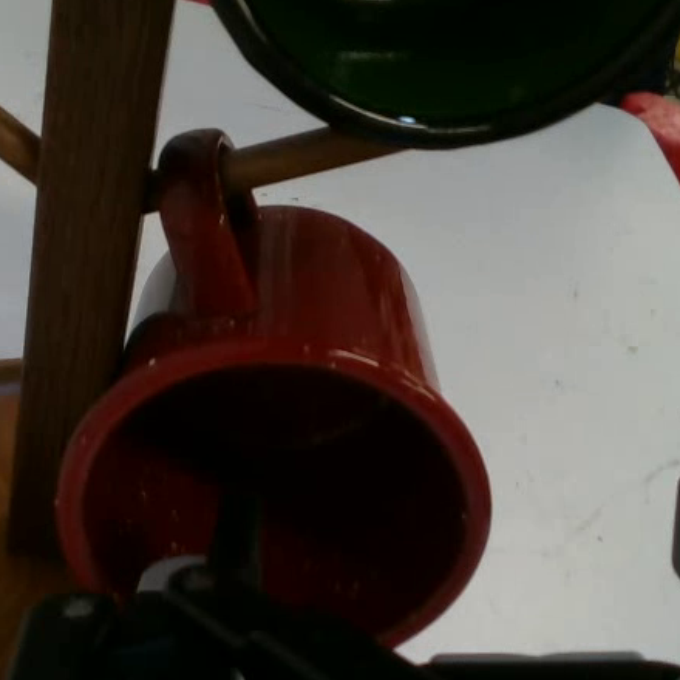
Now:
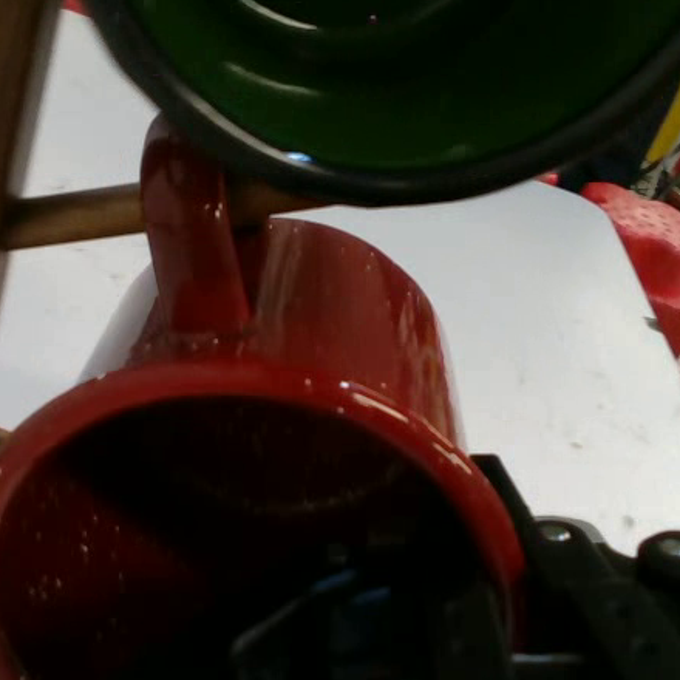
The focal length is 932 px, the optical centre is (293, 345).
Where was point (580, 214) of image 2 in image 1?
[620, 128]
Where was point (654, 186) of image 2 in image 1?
out of view
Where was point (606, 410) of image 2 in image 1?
[658, 313]
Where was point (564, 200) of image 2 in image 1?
[603, 115]
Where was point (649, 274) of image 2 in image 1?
out of view
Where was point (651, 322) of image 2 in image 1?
out of view
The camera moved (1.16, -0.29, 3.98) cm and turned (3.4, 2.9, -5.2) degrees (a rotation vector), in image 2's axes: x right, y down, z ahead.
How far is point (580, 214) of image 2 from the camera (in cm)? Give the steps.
In image 1: (620, 128)
Lens distortion: small
Corrected for the turn = (620, 128) rotated by (-3.4, -2.9, 5.2) degrees = (580, 216)
Disparity in y = 216 − 214 = 2 px, too small to triangulate
Depth ≈ 72.7 cm
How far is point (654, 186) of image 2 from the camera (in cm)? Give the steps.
In image 1: out of view, so can't triangulate
Depth ≈ 268.3 cm
